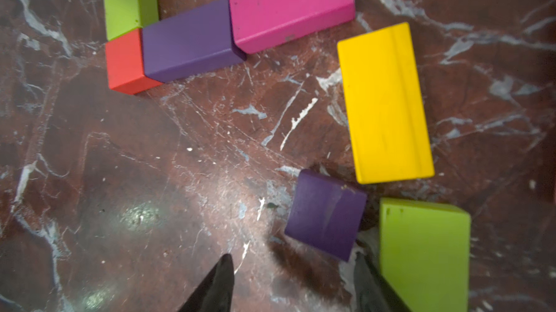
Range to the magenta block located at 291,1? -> The estimated depth of the magenta block located at 291,1 from the camera is 10.0 cm.
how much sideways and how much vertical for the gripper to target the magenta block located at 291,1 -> To point right at the magenta block located at 291,1, I need to shift 0.2 cm left and 10.0 cm up.
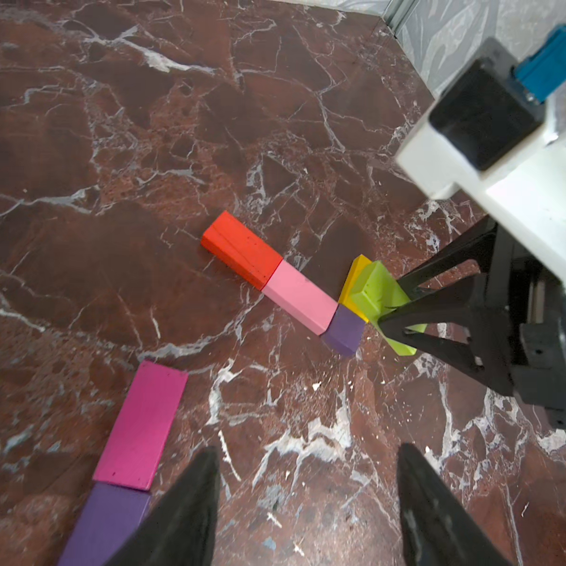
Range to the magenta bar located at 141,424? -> The estimated depth of the magenta bar located at 141,424 from the camera is 18.0 cm.
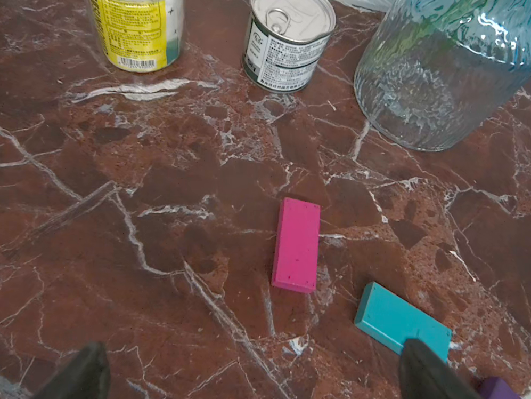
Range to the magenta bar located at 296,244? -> The estimated depth of the magenta bar located at 296,244 from the camera is 25.7 cm.
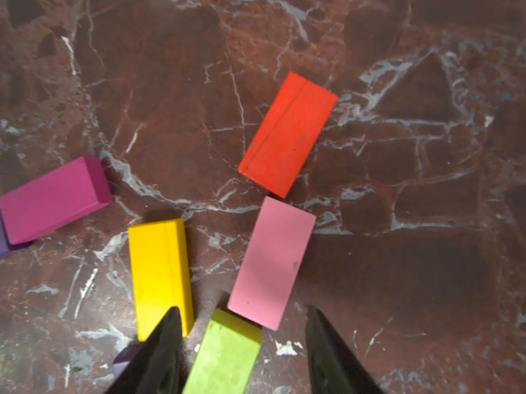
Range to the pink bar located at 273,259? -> The estimated depth of the pink bar located at 273,259 from the camera is 13.0 cm.
